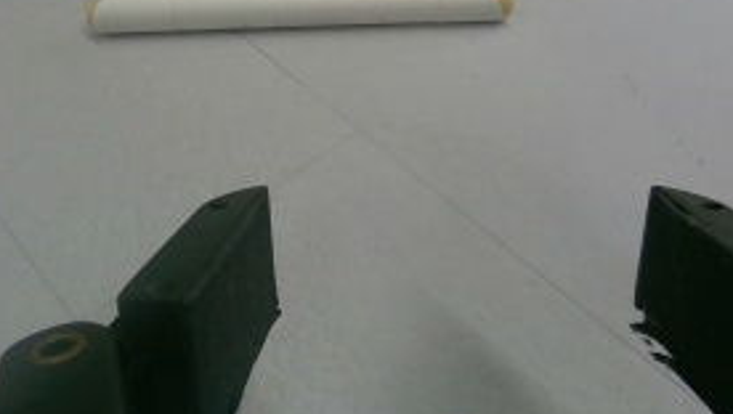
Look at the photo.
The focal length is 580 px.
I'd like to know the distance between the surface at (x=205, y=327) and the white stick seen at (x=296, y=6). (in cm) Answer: 16 centimetres
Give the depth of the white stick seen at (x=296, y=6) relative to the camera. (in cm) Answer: 20 centimetres
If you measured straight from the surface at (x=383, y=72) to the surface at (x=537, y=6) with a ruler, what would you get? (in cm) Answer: 7 centimetres
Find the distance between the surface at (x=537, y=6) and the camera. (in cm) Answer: 22 centimetres
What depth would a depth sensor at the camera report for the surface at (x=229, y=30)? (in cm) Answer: 21 centimetres
